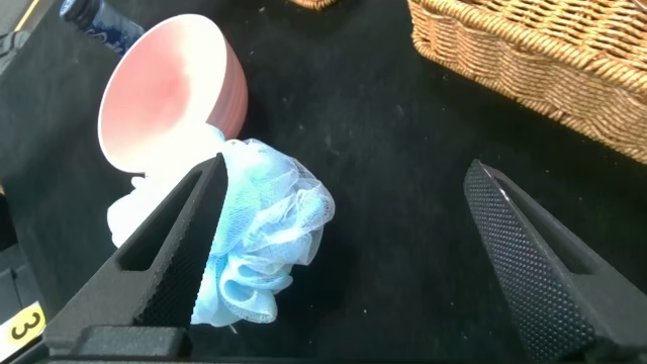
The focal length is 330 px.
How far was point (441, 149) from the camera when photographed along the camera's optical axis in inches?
9.43

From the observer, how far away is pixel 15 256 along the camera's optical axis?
1.587ft

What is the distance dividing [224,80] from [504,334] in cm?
25.7

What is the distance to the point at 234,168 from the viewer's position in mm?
207

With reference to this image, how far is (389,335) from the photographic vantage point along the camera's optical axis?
220mm

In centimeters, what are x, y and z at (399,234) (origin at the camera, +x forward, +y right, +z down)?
(23.5, 5.7, 3.5)

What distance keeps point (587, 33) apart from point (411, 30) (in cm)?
12.1

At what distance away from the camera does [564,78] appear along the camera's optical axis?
17.6 cm

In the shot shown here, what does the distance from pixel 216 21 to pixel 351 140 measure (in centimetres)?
24.7

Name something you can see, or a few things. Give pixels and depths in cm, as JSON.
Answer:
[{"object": "pouf", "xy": [268, 238], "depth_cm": 20.3}]

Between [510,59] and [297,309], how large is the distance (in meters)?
0.222

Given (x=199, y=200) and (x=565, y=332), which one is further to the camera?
(x=199, y=200)

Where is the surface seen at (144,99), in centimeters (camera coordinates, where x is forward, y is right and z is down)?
(33.2, -18.0, -8.7)

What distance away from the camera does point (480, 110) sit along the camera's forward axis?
23.5cm

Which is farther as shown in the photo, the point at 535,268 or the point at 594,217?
the point at 594,217

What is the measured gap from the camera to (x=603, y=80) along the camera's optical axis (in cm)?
15.6

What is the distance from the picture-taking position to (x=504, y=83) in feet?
0.720

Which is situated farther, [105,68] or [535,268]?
[105,68]
